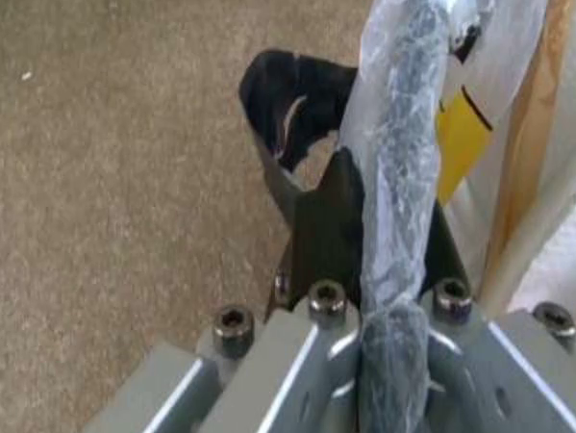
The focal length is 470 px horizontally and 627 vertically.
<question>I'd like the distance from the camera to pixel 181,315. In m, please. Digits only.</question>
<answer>0.397</answer>
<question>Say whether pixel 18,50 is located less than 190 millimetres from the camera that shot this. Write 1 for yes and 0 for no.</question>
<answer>0</answer>
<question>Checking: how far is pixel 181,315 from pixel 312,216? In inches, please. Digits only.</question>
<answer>11.8</answer>
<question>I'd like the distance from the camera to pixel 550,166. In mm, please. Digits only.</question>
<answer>148</answer>
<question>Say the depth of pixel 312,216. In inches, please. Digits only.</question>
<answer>4.7</answer>
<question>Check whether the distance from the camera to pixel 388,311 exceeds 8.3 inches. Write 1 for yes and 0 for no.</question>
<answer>0</answer>
